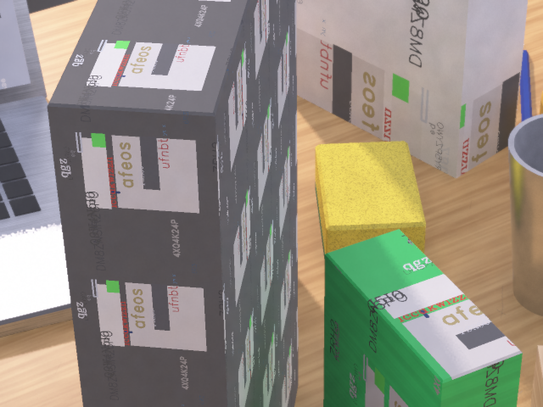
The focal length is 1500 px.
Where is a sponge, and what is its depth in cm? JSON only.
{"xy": [366, 193], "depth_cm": 87.8}
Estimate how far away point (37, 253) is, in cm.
87.0
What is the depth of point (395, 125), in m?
0.967
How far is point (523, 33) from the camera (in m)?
0.929
